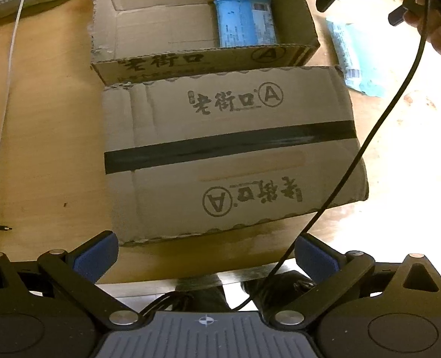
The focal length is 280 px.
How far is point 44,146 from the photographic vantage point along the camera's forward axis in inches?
11.18

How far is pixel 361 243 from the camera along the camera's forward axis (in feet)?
1.045

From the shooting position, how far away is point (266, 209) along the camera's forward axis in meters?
0.219

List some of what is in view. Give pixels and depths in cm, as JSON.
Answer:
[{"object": "open cardboard box", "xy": [140, 18], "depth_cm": 31.0}]

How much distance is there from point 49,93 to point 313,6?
398mm

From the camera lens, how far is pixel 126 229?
202 mm

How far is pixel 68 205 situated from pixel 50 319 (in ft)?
0.865

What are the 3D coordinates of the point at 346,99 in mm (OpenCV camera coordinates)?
(121, -74, 239)

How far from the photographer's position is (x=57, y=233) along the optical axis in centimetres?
27.5

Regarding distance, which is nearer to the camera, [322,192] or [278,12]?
[322,192]

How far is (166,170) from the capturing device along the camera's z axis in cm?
21.2

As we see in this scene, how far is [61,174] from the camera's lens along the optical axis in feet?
0.929

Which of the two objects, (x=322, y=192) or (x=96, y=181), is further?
(x=96, y=181)

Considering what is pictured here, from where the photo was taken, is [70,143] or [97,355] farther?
[70,143]

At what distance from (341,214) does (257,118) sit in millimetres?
177

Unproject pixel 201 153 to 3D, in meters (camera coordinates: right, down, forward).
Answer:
(-0.015, -0.020, 0.217)

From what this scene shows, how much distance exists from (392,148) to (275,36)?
22.2 cm

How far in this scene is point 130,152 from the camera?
0.689 feet
